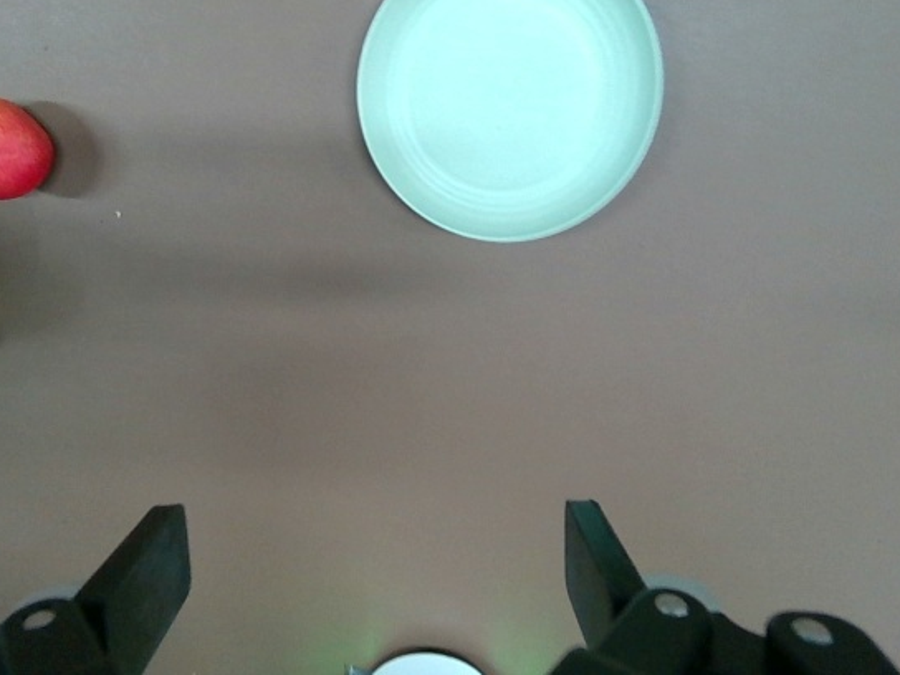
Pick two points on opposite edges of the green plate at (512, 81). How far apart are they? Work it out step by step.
Physical span: about 23.1 cm
Opposite edges: (356, 86), (664, 86)
Span in pixels = 664 - 356 = 308 px
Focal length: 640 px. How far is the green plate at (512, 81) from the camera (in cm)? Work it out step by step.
Distance = focal length * physical span / span in pixels = 640 * 23.1 / 308 = 48.0 cm
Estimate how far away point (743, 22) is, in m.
0.47
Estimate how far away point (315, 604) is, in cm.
67.1
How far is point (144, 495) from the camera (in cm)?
64.5
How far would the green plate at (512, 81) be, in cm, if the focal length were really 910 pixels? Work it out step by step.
Distance = focal length * physical span / span in pixels = 910 * 23.1 / 308 = 68.2 cm
